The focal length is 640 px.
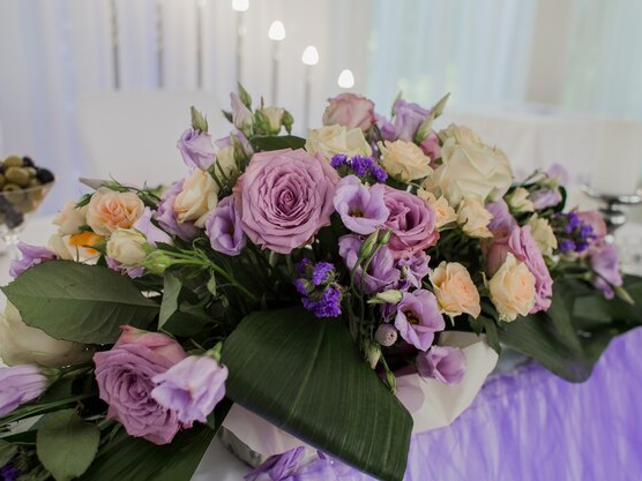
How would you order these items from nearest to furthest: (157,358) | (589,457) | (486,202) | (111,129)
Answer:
(157,358) → (486,202) → (589,457) → (111,129)

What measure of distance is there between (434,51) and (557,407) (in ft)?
9.91

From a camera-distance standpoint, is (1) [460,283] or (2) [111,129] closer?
(1) [460,283]

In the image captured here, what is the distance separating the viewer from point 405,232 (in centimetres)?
48

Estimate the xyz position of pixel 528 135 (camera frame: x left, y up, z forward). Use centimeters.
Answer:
(-82, 41, 249)

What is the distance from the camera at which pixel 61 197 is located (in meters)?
2.60

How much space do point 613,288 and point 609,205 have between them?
33 centimetres

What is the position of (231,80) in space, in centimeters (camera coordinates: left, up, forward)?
(39, 71, 281)

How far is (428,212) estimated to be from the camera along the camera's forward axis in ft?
1.60

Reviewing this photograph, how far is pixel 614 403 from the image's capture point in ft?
2.70

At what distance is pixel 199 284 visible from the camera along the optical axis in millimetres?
534

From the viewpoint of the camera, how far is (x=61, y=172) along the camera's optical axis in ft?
8.28

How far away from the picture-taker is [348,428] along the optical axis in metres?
0.42

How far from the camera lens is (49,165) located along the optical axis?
99.5 inches

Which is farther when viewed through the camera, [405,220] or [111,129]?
[111,129]

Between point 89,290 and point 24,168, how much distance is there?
0.54m

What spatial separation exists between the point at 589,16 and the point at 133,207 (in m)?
3.87

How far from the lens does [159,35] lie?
8.44 ft

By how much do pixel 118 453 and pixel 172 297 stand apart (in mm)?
123

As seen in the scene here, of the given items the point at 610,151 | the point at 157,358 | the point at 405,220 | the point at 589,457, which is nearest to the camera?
the point at 157,358

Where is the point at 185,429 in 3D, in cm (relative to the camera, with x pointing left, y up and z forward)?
(10, -14, 47)

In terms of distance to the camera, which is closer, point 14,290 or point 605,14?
point 14,290

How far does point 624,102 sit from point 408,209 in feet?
12.5
